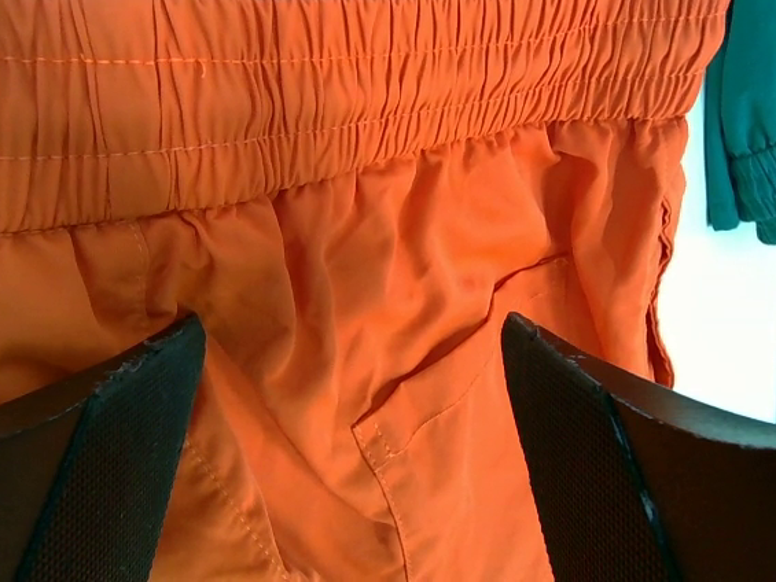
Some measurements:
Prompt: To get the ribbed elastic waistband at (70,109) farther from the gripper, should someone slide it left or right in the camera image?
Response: left

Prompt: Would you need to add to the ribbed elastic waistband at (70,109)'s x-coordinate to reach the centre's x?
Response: yes

